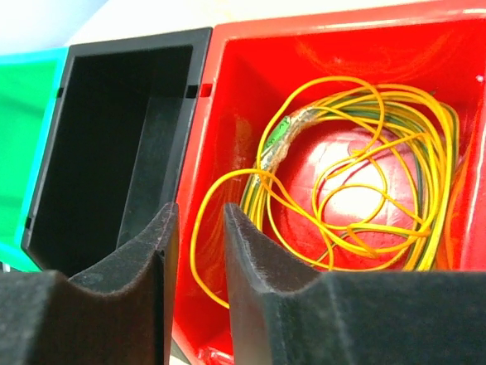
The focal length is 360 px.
Would the tool's pointing direction hit within 25 mm of the black bin seen at (131, 80)? no
fingertips to the black bin seen at (131, 80), forward component along the tool axis only? Answer in millimetres. 131 mm
